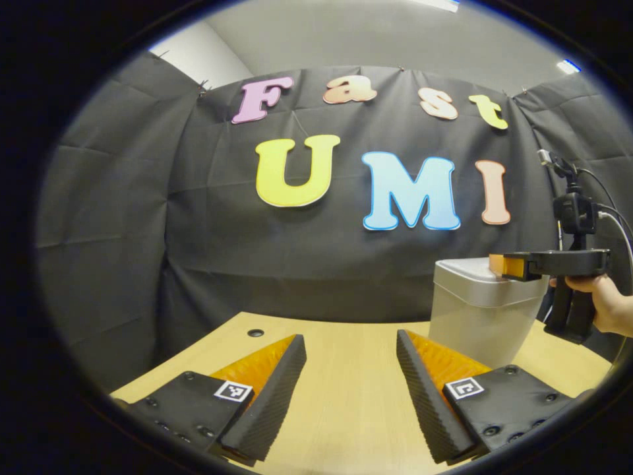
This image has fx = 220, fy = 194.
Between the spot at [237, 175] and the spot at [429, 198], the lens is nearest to the spot at [429, 198].
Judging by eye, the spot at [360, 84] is 773 millimeters from the camera.
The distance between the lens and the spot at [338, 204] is 771 millimeters.
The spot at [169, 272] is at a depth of 875 millimeters.
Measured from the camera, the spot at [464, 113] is 697 millimeters away.
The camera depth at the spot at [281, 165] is 798 millimeters.
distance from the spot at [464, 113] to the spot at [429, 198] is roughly 646 millimeters
